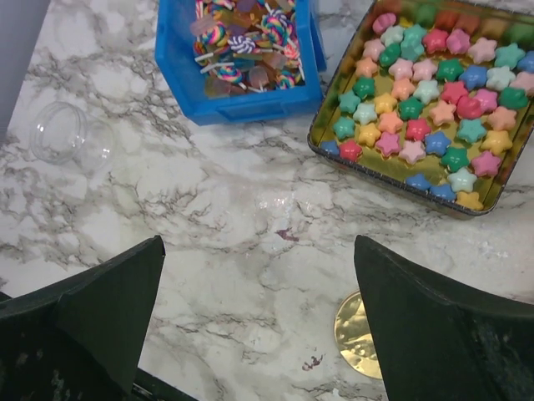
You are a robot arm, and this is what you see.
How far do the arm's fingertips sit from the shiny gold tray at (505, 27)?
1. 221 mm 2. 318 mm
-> 2.
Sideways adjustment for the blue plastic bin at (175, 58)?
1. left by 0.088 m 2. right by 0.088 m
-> 1.
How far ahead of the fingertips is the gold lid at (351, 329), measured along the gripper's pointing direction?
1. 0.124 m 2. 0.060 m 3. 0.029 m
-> 3.
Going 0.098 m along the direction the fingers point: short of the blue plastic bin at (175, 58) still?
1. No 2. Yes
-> 2.
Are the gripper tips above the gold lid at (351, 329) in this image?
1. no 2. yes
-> 2.
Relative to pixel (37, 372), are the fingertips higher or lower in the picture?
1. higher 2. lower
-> 1.
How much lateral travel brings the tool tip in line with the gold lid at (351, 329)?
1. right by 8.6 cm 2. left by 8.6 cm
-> 1.
